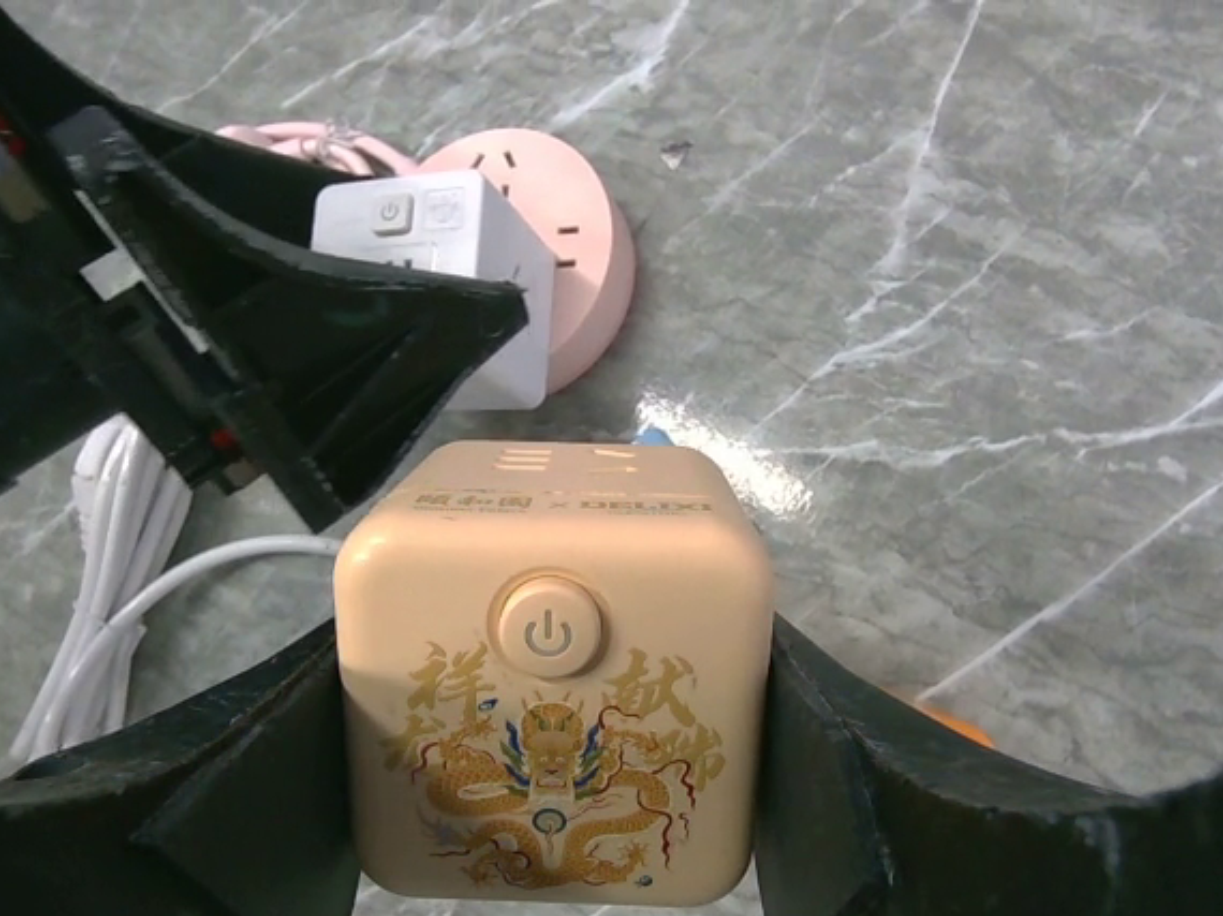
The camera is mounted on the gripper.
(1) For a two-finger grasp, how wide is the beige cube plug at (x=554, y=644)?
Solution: About 54 mm.
